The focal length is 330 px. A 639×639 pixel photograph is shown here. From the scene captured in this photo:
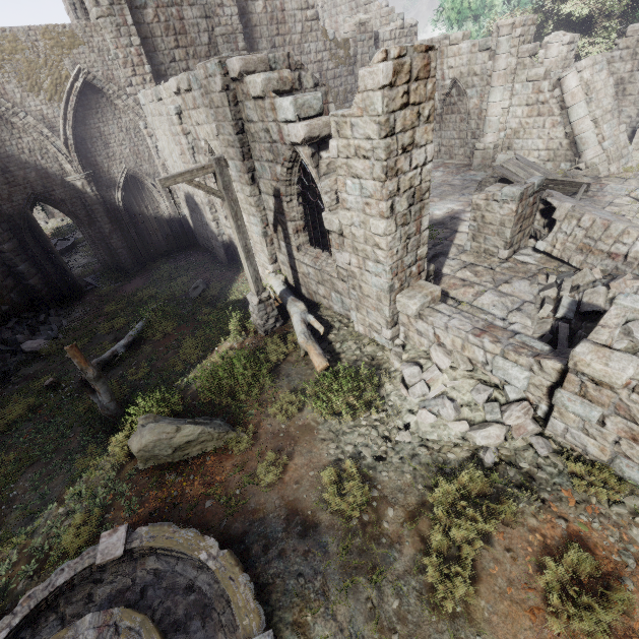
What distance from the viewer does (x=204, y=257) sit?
16354 mm

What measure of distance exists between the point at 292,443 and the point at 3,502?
6.16 meters

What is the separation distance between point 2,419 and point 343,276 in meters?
10.0

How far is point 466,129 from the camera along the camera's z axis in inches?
715

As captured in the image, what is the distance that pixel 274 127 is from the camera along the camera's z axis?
793cm

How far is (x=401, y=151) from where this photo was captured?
564 centimetres

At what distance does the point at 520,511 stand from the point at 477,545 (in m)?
0.96

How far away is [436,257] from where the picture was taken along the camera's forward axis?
10.7 meters

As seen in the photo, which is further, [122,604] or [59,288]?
[59,288]

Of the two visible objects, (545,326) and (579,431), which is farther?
(545,326)

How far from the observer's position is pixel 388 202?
5940mm

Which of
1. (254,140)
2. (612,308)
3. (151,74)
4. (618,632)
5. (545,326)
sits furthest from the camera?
(151,74)

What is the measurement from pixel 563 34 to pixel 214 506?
26626mm

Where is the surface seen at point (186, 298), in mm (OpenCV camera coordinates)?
(-5347, -852, 13039)

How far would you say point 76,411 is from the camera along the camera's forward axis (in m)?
8.40

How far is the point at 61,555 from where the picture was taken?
5.37 meters

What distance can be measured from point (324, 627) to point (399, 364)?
4619 mm

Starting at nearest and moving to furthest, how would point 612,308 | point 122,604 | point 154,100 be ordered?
1. point 122,604
2. point 612,308
3. point 154,100

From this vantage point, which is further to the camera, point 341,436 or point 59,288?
point 59,288

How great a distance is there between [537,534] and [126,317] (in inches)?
548

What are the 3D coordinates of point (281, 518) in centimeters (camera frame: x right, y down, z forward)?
(-61, 321, 523)

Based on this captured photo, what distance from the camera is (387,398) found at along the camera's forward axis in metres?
6.73

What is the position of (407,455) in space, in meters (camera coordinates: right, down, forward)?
(1.54, 2.37, 5.65)
